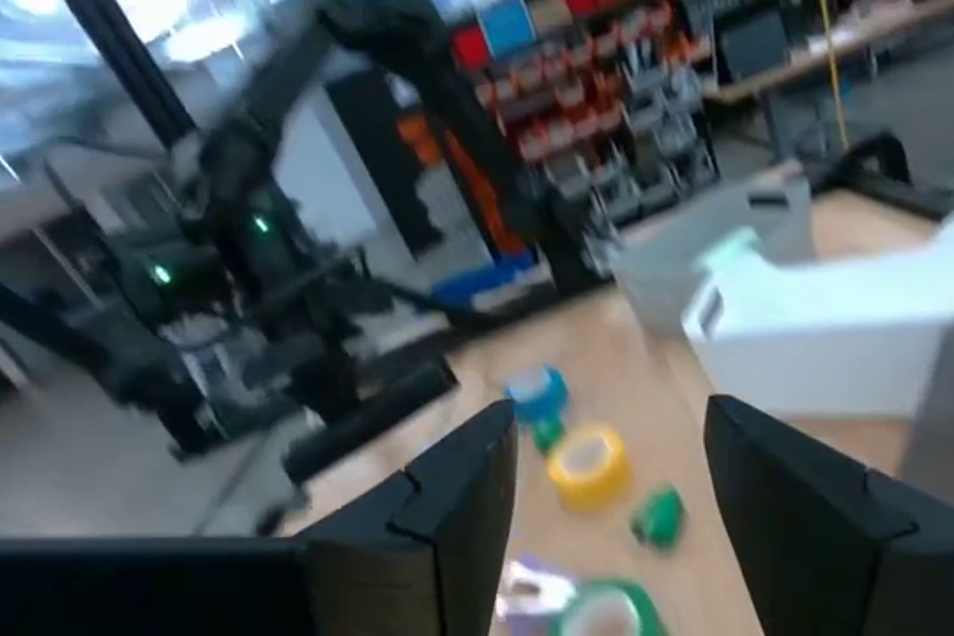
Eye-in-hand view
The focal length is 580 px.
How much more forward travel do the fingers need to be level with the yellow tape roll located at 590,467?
0.291 m along the approach axis.
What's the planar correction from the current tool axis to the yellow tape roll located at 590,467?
It's 0.016 m to the right and 0.213 m down in the gripper's frame.
